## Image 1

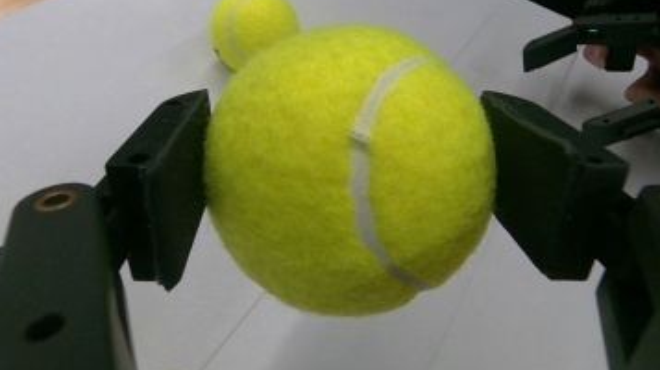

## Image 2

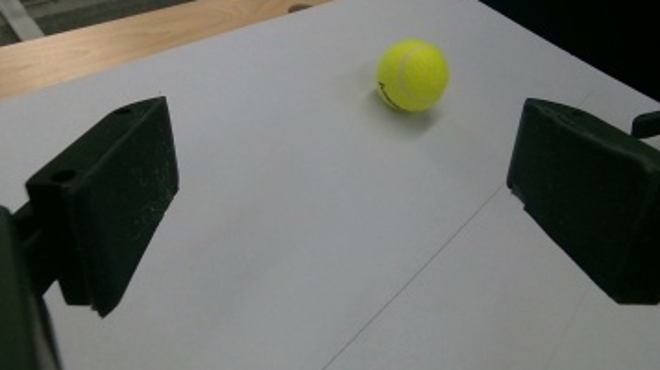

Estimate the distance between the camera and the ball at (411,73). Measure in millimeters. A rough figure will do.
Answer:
346 mm.
